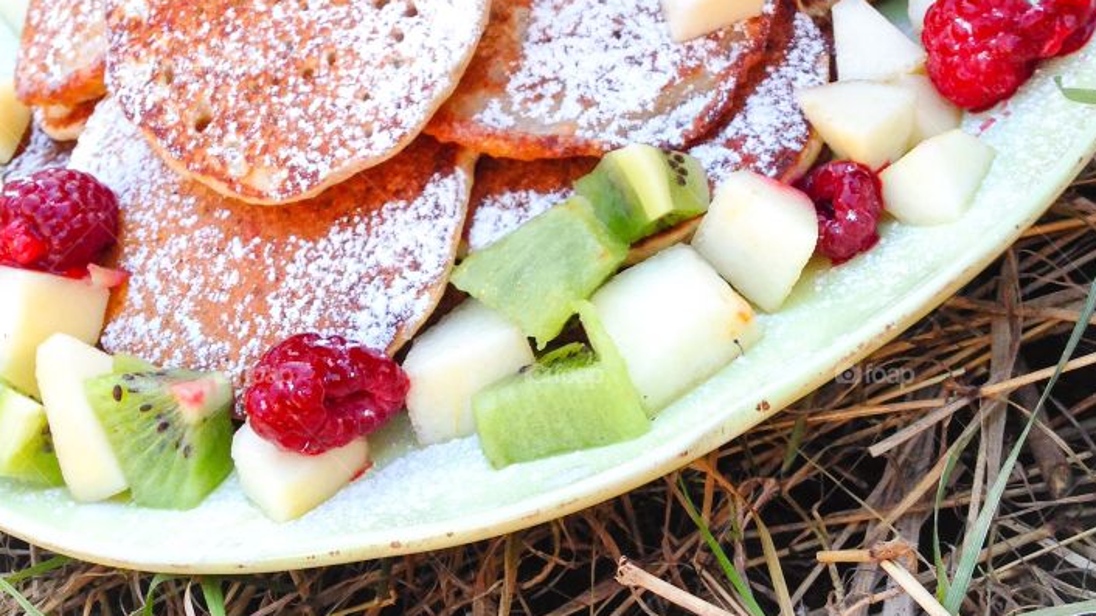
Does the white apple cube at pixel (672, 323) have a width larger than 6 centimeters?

no

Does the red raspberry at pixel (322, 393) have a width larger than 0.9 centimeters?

yes

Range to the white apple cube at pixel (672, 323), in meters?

0.394 meters

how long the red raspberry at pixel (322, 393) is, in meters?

0.028 meters

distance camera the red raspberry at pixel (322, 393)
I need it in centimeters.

38.8 centimeters

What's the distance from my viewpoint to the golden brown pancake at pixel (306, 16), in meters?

0.419 meters

